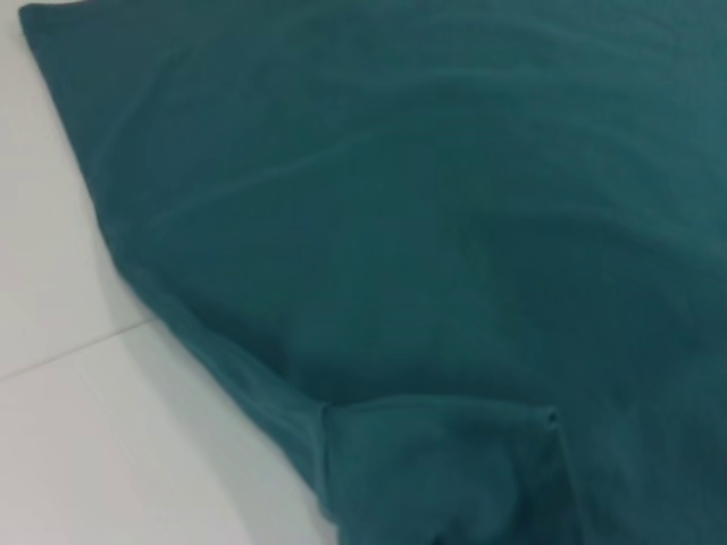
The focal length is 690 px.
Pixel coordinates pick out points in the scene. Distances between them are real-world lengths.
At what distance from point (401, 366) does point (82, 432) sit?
144mm

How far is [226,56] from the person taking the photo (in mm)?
462

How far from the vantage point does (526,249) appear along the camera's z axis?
14.07 inches

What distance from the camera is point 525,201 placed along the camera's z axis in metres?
0.376

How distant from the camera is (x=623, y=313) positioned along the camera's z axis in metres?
0.332

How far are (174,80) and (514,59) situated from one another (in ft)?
0.719

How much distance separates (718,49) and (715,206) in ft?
0.470

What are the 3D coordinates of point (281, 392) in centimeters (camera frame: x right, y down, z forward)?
(-3.3, 5.2, 30.7)

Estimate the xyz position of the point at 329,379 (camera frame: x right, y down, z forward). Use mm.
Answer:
(-12, 48, 315)

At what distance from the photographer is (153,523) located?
0.280m

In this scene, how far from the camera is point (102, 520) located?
11.11 inches

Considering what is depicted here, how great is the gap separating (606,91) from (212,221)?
0.251 meters

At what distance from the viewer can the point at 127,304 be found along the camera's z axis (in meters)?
0.347

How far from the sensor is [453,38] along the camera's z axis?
0.466 metres

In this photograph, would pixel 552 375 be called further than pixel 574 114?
No

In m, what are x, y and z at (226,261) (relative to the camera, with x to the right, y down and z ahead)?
(-0.067, -0.007, 0.360)

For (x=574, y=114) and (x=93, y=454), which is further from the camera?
(x=574, y=114)

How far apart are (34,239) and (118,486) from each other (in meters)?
0.155

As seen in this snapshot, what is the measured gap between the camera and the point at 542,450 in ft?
0.954

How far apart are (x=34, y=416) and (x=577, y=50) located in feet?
1.254
